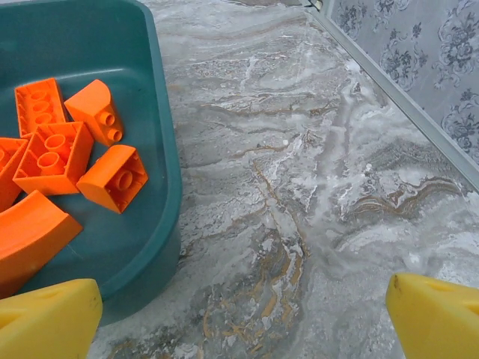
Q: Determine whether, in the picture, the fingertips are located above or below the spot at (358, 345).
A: above
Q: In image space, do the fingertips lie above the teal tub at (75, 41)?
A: no
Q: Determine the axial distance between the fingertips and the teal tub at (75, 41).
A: about 20cm
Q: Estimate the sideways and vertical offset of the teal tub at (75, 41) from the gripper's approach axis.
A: left 14cm, up 7cm
